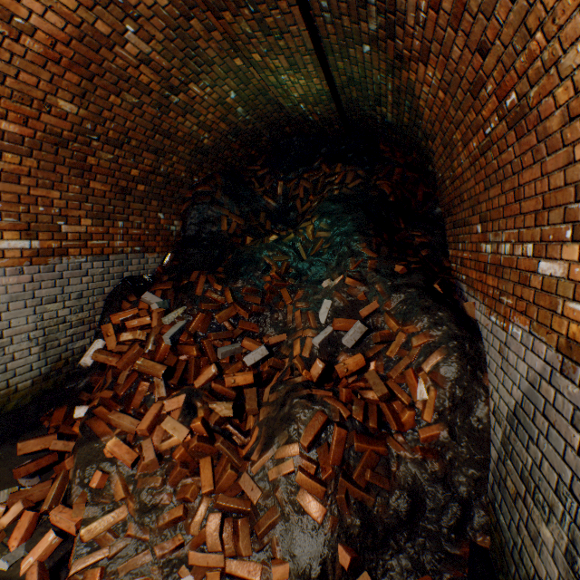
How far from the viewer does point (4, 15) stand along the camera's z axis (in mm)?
2186

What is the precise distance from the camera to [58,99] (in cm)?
283

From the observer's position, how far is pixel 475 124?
2369mm

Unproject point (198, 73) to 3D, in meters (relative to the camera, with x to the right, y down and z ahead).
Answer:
(-1.12, -2.62, 3.52)

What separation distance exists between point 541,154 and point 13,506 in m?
4.75

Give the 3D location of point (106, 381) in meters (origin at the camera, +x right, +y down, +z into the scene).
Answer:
(-2.14, 1.07, 3.38)

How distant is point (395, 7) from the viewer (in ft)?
7.22

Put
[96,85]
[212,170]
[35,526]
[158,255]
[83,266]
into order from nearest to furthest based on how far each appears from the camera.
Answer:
[35,526] → [96,85] → [83,266] → [158,255] → [212,170]

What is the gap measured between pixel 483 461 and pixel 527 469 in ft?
1.91

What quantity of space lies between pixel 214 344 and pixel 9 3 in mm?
3387

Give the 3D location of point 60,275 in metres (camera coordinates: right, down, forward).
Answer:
(-2.74, -0.17, 3.46)

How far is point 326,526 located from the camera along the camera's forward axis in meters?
2.19

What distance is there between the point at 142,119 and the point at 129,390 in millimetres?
3273

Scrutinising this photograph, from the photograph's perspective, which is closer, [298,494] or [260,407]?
[298,494]

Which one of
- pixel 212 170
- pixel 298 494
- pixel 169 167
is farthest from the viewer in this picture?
pixel 212 170

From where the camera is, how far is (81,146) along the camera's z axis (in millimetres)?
3270

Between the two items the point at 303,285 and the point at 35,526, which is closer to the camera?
the point at 35,526

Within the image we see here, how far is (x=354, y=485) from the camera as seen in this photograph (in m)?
2.35

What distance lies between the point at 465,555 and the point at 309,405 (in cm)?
149

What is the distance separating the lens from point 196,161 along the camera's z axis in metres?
4.91

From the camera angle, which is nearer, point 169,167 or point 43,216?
point 43,216

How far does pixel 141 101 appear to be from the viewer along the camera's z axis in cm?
346

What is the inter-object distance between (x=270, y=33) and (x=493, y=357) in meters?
3.62
